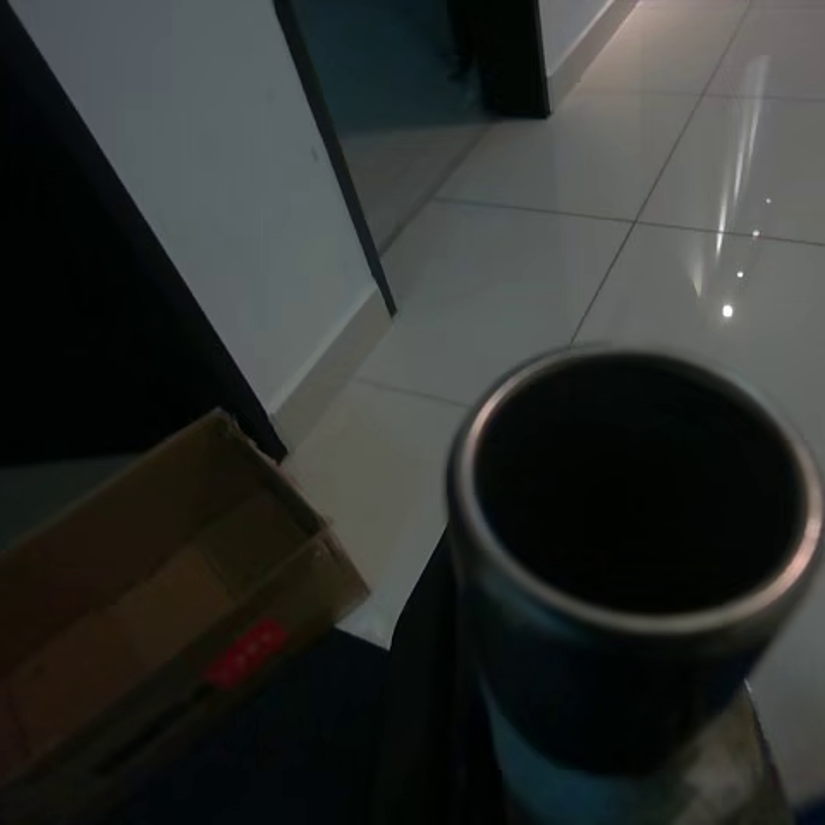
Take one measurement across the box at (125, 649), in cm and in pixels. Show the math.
True size ~ 29.9 cm
Edge pixels: (40, 528), (189, 741)
Size in pixels = sqrt((189 - 40)**2 + (741 - 528)**2) = 260 px
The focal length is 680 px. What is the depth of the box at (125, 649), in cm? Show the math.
Distance = focal length * true size / size in pixels = 680 * 29.9 / 260 = 78.2 cm
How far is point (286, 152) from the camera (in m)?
0.888
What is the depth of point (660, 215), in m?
1.229
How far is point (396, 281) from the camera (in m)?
1.227
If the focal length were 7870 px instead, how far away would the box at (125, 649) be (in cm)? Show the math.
Distance = focal length * true size / size in pixels = 7870 * 29.9 / 260 = 905.0 cm
